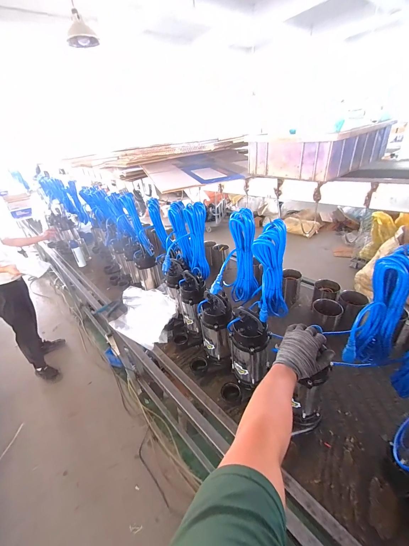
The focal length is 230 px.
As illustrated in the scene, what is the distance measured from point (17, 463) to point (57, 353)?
953mm

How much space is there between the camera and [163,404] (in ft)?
5.16

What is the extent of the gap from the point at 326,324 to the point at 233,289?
550 millimetres

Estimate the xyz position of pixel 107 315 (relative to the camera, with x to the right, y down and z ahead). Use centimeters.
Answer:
(-59.2, 25.7, 140.6)

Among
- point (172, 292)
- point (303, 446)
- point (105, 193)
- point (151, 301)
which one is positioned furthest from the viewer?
point (105, 193)

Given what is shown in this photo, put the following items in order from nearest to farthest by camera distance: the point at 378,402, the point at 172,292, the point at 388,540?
the point at 388,540, the point at 378,402, the point at 172,292

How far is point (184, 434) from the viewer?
4.631 feet

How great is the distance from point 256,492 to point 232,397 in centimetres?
58.6

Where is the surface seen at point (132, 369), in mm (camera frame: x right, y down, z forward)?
(-532, 715, 1715)

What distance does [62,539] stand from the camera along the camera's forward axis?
3.915 ft

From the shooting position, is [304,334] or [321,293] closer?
[304,334]

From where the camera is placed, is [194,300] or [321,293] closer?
[194,300]

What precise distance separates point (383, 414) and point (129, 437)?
150.7cm

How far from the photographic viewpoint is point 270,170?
61.0cm

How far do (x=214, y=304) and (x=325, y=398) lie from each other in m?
0.54

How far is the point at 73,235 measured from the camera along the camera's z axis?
2189mm

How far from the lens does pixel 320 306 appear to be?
3.793 feet

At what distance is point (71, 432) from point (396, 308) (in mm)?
2082

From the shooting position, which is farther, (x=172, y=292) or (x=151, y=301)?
(x=151, y=301)

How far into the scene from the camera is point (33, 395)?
1898 millimetres

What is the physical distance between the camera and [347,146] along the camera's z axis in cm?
52.9

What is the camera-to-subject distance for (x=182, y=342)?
106.1cm

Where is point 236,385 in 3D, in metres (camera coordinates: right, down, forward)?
(0.116, 0.411, 0.843)
